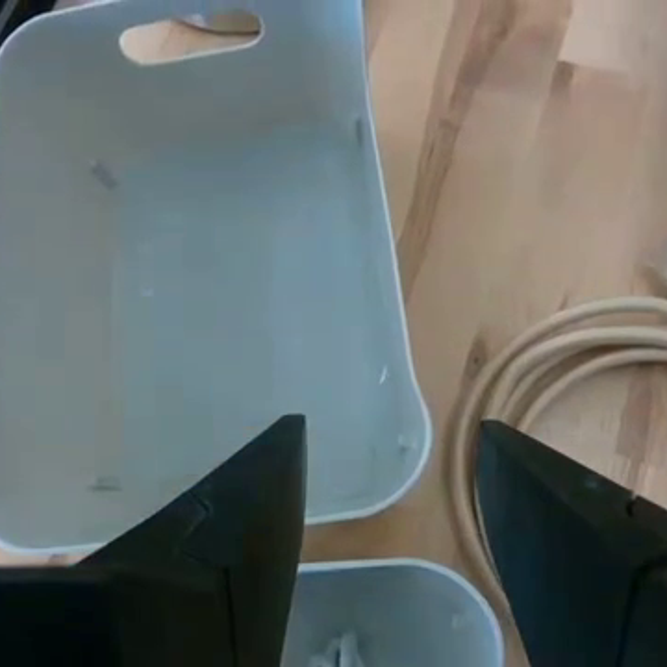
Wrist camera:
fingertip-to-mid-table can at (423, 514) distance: not in the image
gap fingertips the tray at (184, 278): 19 centimetres
